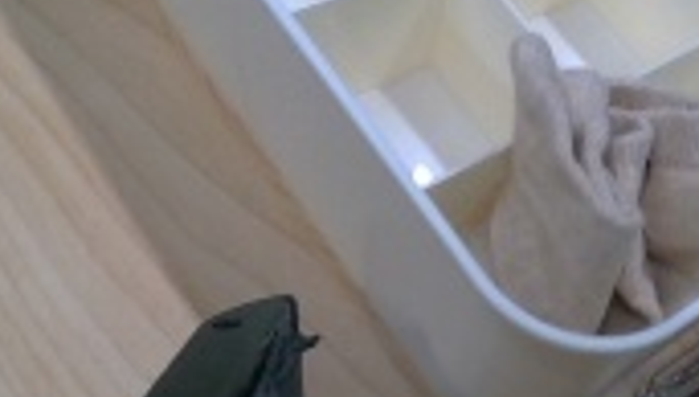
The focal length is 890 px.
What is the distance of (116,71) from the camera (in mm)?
270

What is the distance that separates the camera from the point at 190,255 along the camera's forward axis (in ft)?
0.792

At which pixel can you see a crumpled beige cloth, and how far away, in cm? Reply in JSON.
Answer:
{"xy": [611, 194], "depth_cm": 18.7}

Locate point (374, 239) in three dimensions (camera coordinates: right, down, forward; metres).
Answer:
(0.006, 0.009, 0.196)

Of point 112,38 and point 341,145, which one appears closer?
point 341,145

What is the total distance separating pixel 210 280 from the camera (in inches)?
9.37

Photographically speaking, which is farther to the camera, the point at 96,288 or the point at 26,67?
the point at 26,67

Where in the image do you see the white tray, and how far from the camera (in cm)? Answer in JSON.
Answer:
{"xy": [275, 112], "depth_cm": 21.7}

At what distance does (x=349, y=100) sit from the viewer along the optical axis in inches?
6.81

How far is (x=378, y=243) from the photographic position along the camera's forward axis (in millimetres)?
193

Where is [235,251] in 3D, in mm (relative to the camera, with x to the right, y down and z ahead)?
(-30, 15, 243)

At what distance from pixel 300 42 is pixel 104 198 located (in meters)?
0.096

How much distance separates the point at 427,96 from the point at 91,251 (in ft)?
0.342

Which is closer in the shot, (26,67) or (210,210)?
(210,210)

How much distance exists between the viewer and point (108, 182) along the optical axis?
0.251 meters

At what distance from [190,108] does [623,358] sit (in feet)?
0.497

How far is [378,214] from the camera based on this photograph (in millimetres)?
185

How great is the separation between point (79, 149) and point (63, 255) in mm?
33

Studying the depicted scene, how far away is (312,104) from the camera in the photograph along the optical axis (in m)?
0.189
